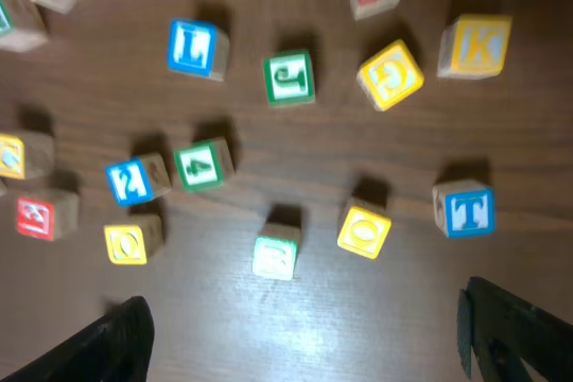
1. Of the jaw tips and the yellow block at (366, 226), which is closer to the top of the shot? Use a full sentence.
The yellow block at (366, 226) is closer to the top edge than the jaw tips.
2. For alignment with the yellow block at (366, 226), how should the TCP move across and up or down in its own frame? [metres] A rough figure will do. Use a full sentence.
In the tool frame, pointing the fingers straight at the yellow block at (366, 226) calls for a shift of 0.05 m right and 0.05 m down.
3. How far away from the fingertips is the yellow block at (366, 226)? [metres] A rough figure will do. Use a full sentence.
The separation between the fingertips and the yellow block at (366, 226) measures 0.15 m.
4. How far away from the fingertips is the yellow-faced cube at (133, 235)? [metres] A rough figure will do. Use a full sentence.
The separation between the fingertips and the yellow-faced cube at (133, 235) measures 0.20 m.
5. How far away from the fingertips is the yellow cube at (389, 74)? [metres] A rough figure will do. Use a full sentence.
The separation between the fingertips and the yellow cube at (389, 74) measures 0.17 m.
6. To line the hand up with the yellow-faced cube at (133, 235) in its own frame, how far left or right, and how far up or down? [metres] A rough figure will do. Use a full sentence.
To center the yellow-faced cube at (133, 235) on the tool axis, the gripper moves 0.12 m left and 0.07 m down.
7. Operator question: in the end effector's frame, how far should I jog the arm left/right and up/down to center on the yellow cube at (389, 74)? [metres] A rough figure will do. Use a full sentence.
In the gripper's frame, pointing the fingers straight at the yellow cube at (389, 74) calls for a shift of 0.06 m right and 0.05 m up.
